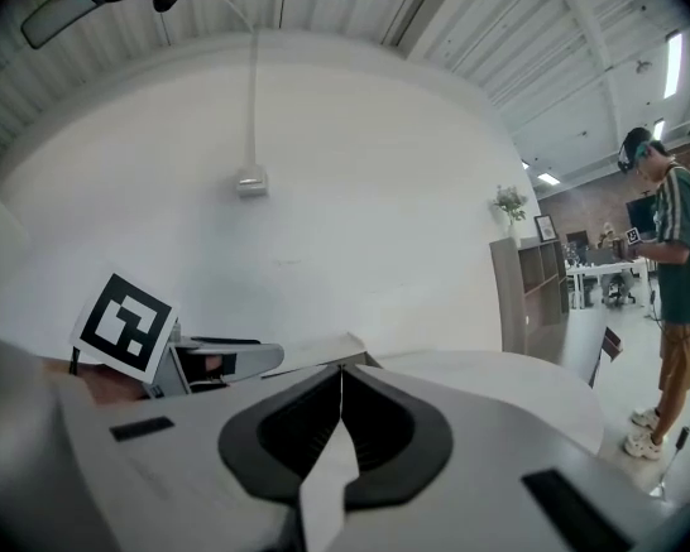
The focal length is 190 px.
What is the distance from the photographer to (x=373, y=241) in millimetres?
618

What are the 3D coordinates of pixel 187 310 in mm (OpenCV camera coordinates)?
(-448, 102, 449)

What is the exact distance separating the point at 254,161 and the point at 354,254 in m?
0.45

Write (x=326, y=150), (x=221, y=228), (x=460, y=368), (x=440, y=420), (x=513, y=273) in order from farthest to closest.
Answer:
(x=513, y=273) > (x=326, y=150) > (x=221, y=228) > (x=460, y=368) > (x=440, y=420)

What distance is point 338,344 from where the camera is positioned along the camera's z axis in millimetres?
482

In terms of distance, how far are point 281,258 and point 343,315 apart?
250 millimetres

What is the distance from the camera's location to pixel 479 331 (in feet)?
2.40

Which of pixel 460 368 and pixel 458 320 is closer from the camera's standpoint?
pixel 460 368

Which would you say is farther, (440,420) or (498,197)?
(498,197)

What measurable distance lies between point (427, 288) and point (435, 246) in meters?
0.17

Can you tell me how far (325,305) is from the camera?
560 millimetres

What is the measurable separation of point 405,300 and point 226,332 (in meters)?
0.56

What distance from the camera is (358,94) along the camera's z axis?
0.66m

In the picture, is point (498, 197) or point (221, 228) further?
point (498, 197)

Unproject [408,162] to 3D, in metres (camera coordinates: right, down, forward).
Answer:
(0.265, -0.465, 0.693)

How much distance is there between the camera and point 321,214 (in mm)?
576

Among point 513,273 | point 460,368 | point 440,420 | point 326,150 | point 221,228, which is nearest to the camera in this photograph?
point 440,420

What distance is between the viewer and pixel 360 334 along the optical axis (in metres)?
0.58

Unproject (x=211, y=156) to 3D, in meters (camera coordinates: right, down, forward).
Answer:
(-0.440, -0.395, 0.485)

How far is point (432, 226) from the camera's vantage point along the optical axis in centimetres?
69.4

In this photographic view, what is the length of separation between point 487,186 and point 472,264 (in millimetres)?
495

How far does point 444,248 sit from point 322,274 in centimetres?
48.9

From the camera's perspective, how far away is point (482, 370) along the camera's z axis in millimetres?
332
